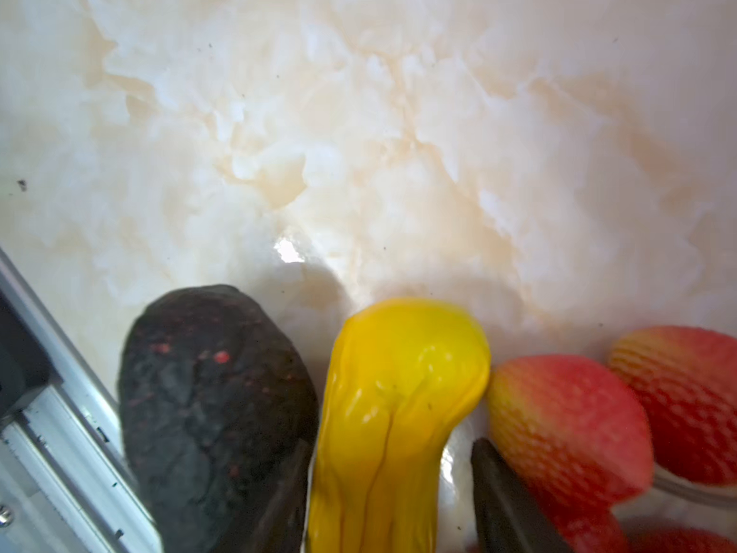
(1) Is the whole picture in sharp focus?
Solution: No, the picture is somewhat soft, and the gripper tips near the bottom are blurry.
(2) At what distance from the camera does the dark avocado at pixel (216, 384) appear?
Solution: Approx. 80mm
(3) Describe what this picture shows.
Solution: A gripper's dark fingertips are on either side of a shiny yellow object on a cream marbled surface, with a dark avocado to its left, bumpy red and yellow fruit to its right, and a metal rail in the lower left corner.
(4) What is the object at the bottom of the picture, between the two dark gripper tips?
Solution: a shiny yellow object, possibly a pepper
